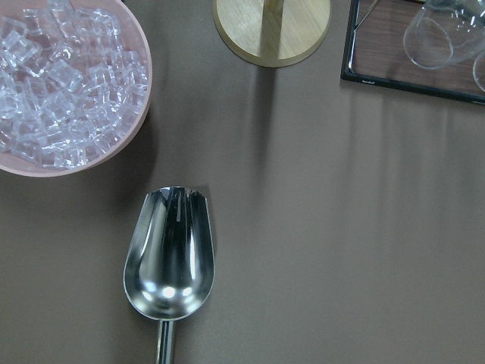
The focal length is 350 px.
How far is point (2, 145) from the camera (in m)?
0.353
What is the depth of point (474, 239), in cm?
44.1
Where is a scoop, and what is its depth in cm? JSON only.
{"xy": [169, 265], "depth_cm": 39.0}
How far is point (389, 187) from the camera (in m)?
0.440
